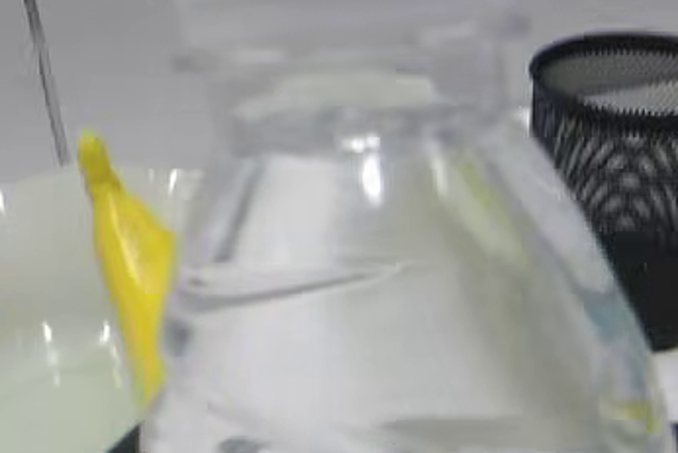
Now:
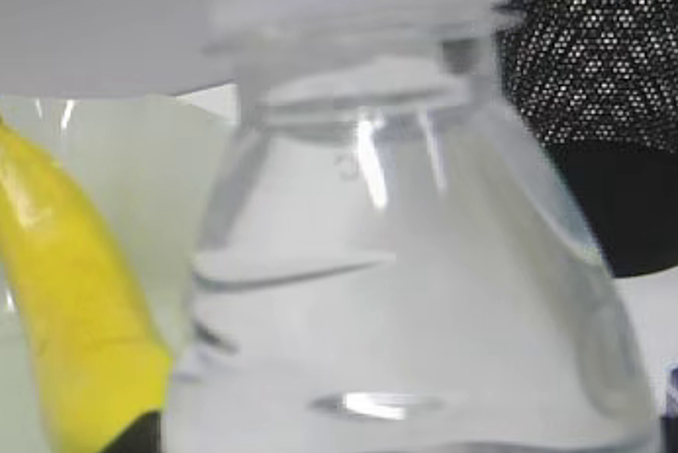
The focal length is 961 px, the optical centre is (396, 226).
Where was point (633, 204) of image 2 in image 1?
[645, 294]
